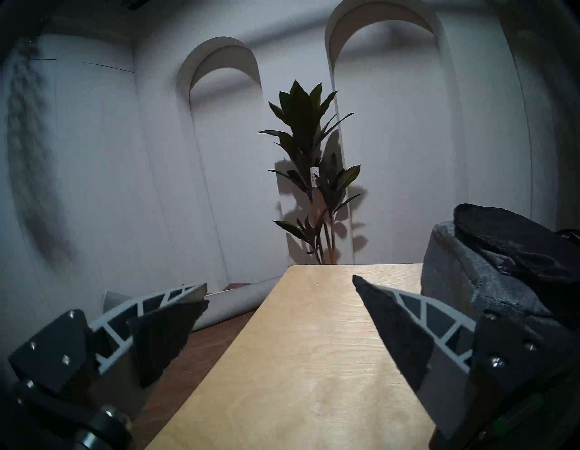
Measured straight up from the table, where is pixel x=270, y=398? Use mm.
0 mm
